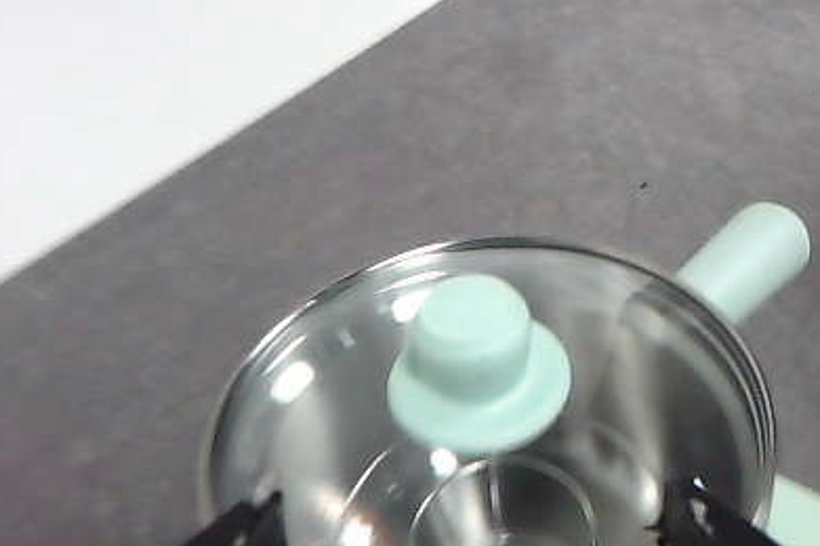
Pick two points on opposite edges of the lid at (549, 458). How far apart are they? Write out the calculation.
True size ≈ 15.8 cm
Edge pixels: (206, 503), (771, 429)
Size in the image = √((771 − 206)² + (503 − 429)²) = 570 px
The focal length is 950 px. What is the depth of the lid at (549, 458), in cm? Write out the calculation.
Distance from the camera = focal length × true size / size in the image = 950 × 15.8 / 570 = 26.3 cm
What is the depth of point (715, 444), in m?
0.289
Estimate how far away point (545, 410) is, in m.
0.249
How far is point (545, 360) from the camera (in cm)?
25.9
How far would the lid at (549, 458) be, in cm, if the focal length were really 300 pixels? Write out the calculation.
Distance from the camera = focal length × true size / size in the image = 300 × 15.8 / 570 = 8.3 cm
